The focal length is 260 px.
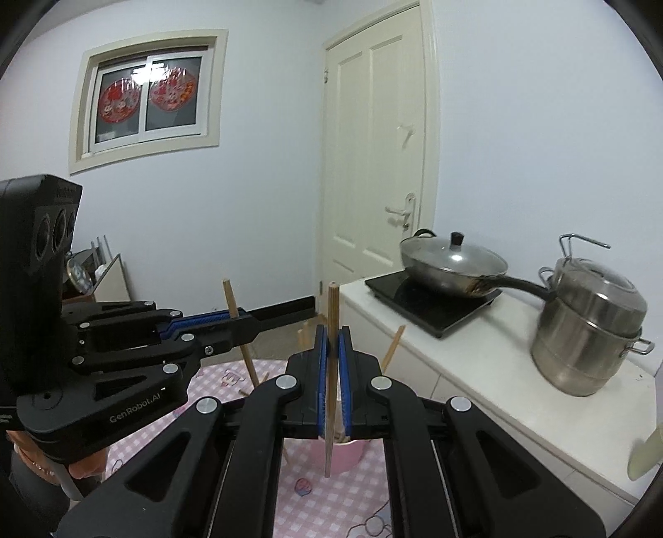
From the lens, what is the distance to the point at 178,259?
4.679ft

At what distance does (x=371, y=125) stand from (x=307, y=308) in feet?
4.694

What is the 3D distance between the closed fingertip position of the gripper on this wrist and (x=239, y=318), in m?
0.057

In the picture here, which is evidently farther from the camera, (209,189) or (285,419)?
(209,189)

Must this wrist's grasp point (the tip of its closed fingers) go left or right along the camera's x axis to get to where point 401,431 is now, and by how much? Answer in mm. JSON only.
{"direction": "right", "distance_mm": 18}

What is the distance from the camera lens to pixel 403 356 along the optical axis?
542 millimetres

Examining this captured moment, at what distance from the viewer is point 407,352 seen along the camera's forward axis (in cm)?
53.3

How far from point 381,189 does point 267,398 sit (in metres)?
1.239

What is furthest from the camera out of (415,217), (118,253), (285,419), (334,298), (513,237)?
(118,253)

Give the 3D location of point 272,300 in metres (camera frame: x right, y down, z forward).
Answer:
(-0.438, 0.226, 1.881)

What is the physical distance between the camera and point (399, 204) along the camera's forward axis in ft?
3.665

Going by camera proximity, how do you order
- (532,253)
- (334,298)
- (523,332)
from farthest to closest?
1. (532,253)
2. (523,332)
3. (334,298)

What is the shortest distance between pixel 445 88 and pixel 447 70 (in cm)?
8.8

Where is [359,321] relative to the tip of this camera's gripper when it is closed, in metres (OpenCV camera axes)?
(0.076, 0.102, 0.550)

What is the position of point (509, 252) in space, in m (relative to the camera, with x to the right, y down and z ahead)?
(0.602, -0.059, 0.706)

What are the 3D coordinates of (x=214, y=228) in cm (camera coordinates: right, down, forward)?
(-73.2, -26.2, 148.9)

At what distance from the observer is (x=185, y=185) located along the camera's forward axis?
130.5 centimetres

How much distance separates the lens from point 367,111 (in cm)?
115.0

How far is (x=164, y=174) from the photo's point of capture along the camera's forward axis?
3.988 feet

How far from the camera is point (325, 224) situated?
1722mm

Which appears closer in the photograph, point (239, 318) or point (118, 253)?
point (239, 318)

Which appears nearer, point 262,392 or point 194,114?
point 262,392

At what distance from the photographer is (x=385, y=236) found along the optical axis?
1.246 metres

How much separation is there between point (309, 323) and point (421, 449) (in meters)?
1.886

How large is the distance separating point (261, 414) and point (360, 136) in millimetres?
1417

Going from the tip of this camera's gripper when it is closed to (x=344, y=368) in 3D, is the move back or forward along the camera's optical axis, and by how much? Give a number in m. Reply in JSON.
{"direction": "back", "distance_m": 0.041}

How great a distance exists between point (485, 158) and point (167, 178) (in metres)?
1.606
